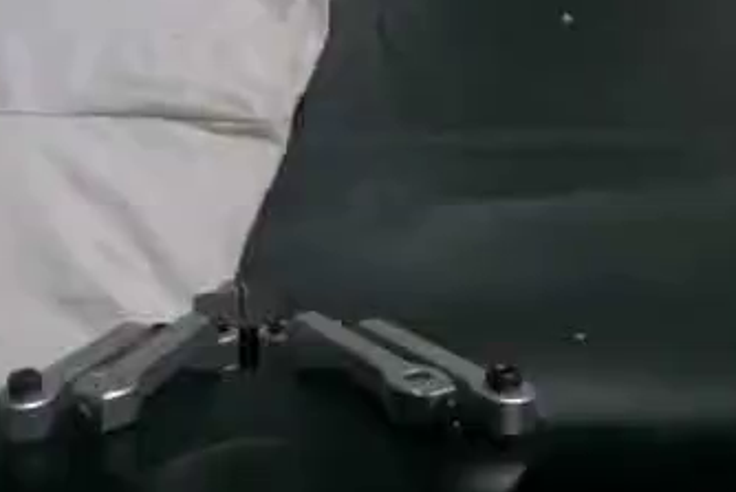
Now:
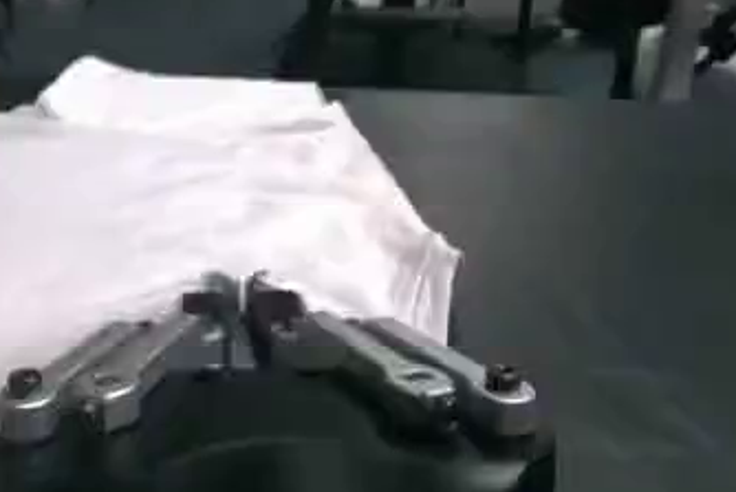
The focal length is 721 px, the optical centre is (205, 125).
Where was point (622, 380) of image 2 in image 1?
out of view
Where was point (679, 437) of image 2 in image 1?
out of view
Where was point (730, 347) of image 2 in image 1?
out of view
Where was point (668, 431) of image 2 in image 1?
out of view
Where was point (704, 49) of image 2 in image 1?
out of view
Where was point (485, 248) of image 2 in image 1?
out of view
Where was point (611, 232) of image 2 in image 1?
out of view
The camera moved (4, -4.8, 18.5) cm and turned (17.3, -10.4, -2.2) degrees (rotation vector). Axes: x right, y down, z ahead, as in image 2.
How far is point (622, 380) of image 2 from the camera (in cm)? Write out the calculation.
Same point in image 1: out of view, so can't triangulate
Estimated depth: about 24.3 cm
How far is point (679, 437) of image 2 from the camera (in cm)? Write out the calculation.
Same point in image 1: out of view, so can't triangulate
Estimated depth: about 21.9 cm
